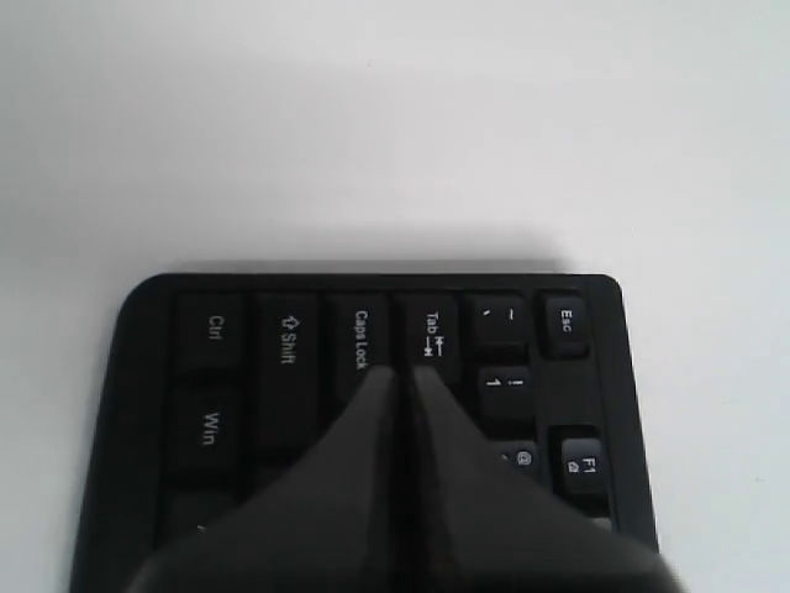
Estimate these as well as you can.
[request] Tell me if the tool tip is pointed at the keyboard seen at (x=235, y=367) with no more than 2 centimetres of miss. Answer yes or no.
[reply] no
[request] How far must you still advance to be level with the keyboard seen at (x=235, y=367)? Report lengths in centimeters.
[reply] 3.5
